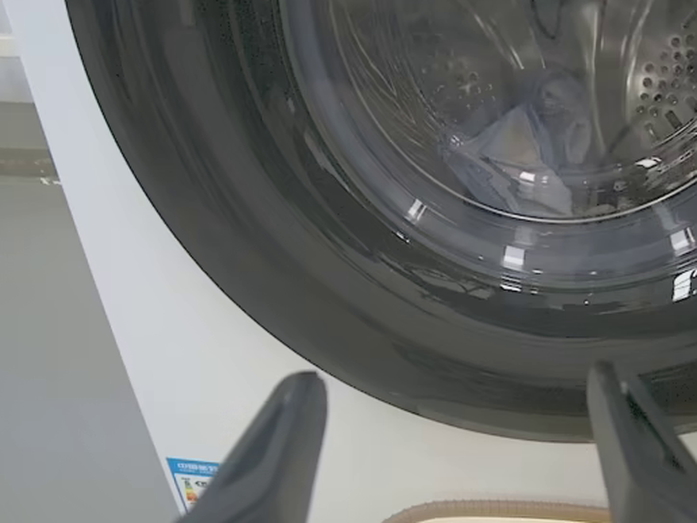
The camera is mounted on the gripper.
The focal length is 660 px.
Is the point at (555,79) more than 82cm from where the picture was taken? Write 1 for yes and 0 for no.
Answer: 0
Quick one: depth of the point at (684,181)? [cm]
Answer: 32.9cm
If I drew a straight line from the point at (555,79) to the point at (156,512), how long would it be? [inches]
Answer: 20.8in
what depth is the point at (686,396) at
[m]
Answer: 0.337m
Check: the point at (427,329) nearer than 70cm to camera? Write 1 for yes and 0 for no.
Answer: 1
